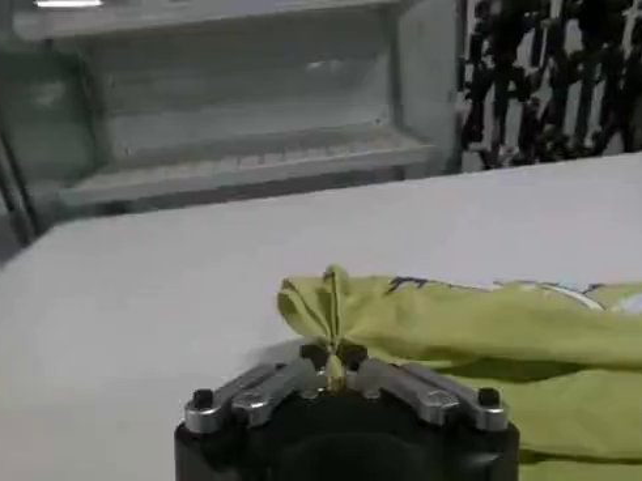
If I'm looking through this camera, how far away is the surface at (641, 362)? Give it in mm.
Roughly 233 millimetres
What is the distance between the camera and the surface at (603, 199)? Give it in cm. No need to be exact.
Roughly 50 centimetres
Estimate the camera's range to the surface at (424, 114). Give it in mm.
Roughly 1095 millimetres
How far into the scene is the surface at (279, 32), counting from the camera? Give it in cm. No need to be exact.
Roughly 125 centimetres
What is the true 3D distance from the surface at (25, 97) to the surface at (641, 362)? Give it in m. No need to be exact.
Roughly 1.14 metres
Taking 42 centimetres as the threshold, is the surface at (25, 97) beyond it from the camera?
Yes
